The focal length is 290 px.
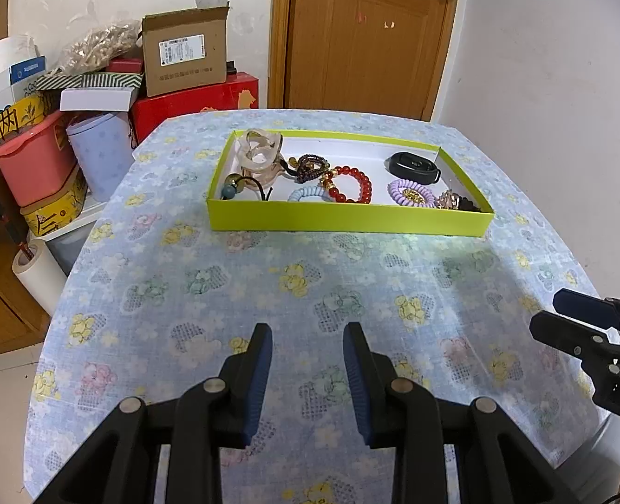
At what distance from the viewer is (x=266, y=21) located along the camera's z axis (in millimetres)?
744

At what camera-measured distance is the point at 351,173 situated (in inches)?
12.39

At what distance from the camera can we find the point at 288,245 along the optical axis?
9.25 inches

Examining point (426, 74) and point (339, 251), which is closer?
point (339, 251)

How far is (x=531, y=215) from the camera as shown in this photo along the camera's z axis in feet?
1.061

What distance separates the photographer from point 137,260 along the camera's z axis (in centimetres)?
20.8

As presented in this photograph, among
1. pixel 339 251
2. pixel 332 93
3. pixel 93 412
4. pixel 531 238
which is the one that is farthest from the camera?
pixel 332 93

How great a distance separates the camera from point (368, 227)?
0.248 m

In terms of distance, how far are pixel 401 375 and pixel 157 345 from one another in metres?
0.159

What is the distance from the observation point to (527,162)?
0.966 meters

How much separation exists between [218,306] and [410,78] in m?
1.384

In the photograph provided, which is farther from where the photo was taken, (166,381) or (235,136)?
(235,136)

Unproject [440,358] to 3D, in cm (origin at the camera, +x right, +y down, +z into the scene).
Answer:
(8.9, 7.3, 17.2)

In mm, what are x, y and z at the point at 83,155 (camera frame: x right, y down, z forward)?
(-612, -264, 561)

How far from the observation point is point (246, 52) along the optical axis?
2.638 feet

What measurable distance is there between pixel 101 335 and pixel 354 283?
0.635ft

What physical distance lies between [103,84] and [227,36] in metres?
0.458

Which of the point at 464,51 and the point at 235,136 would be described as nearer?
the point at 235,136

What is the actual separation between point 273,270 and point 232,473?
0.477ft

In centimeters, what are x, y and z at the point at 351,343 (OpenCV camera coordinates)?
(1.6, 3.4, 10.3)

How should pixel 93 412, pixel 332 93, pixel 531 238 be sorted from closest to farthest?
pixel 93 412, pixel 531 238, pixel 332 93

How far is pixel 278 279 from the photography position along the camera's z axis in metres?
0.210

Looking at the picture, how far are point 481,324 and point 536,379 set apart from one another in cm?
7.1
